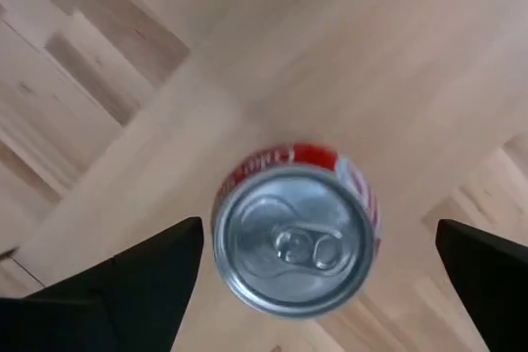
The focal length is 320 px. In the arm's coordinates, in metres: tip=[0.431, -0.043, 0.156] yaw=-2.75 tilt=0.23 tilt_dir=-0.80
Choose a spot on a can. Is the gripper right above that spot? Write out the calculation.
Can: pixel (295, 209)
Spot straight below the gripper: (328, 231)
Offset right in the picture ≈ -0.011 m
Offset up in the picture ≈ 0.009 m
Picture right, in the arm's axes = (cos(yaw), sin(yaw)) = (cos(-2.75), sin(-2.75)) = (-0.924, -0.382)
Picture up, in the arm's axes = (-sin(yaw), cos(yaw)) = (0.382, -0.924)
Move = offset right * picture right + offset up * picture up = -0.011 * (-0.924, -0.382) + 0.009 * (0.382, -0.924) = (0.014, -0.004) m
Goal = tip + move = (0.431, -0.043) + (0.014, -0.004) = (0.445, -0.047) m
Distance to move = sqrt(0.014^2 + (-0.004)^2) = 0.015 m
Lined up (within 0.02 m)? 0.015 < 0.02, so yes
